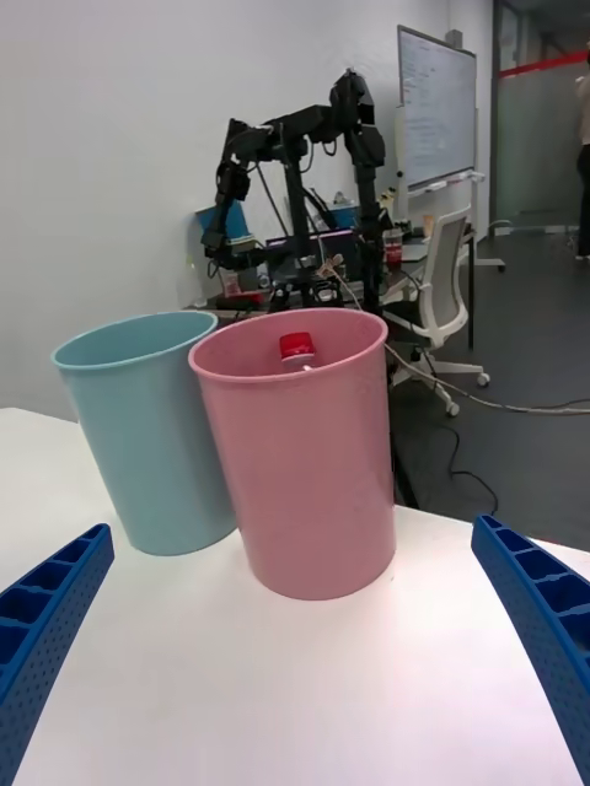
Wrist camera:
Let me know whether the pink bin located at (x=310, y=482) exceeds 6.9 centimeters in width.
yes
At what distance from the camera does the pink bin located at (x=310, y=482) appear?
36.8 centimeters
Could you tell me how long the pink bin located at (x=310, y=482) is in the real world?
26.5 centimeters
